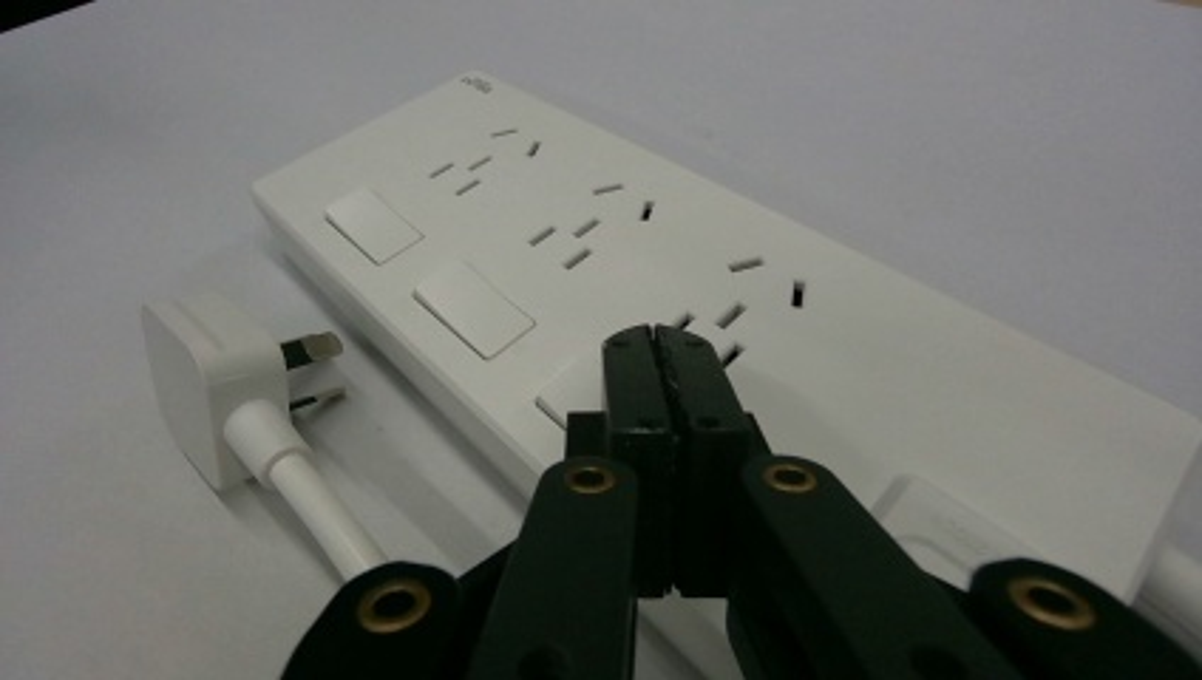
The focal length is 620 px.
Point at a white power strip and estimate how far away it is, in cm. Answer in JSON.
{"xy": [596, 242], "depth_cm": 14.5}
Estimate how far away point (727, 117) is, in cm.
21.9
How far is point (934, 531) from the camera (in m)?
0.094
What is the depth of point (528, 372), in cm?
12.3
